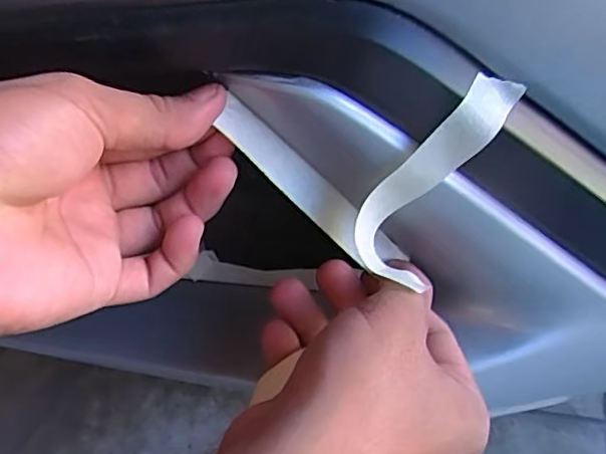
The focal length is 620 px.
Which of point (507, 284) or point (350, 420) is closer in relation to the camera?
point (350, 420)

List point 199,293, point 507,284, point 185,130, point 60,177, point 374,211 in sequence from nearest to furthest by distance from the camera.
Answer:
point 60,177 → point 185,130 → point 374,211 → point 507,284 → point 199,293

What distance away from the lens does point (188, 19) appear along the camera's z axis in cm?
21.4

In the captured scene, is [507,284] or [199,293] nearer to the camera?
[507,284]

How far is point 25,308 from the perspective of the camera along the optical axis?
0.595 ft

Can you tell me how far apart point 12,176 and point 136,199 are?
0.085 metres

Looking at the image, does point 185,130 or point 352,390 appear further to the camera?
point 185,130

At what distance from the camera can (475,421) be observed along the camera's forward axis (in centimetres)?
22.2

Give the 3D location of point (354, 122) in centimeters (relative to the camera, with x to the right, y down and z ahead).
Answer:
(1.9, -3.8, 22.3)

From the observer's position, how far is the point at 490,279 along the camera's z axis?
0.893ft

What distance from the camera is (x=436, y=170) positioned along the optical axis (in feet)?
0.757

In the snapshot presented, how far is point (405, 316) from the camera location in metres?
0.221

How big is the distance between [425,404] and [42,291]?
0.127 meters

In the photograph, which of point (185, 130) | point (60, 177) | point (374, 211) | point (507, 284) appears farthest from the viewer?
point (507, 284)

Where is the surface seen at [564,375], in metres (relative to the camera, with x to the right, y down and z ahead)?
(0.123, 0.070, 0.293)

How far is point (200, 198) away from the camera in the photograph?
0.246m

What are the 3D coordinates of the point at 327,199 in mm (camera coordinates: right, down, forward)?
(10, -12, 263)

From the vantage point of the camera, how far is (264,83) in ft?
0.739

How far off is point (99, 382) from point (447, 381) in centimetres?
63.8

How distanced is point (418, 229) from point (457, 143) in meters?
0.050

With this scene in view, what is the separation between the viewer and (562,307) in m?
0.272

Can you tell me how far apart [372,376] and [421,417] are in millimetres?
23

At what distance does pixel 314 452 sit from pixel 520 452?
0.507 m
